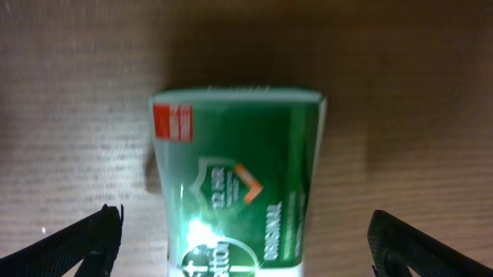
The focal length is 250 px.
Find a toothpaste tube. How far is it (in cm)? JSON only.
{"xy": [236, 135], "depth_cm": 7.4}
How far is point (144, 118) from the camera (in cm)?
10.1
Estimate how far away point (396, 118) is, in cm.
10.5
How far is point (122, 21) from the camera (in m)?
0.09
